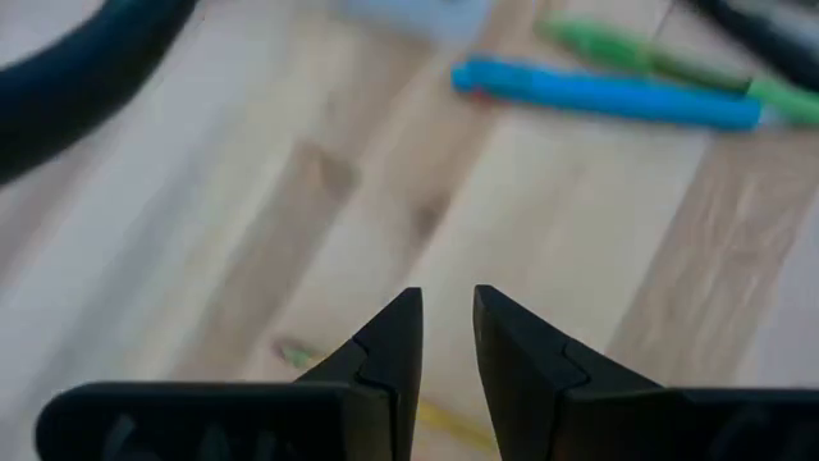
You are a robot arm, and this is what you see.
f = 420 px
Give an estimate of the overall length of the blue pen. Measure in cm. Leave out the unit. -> 13.6
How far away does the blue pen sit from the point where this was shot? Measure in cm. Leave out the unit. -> 18.3
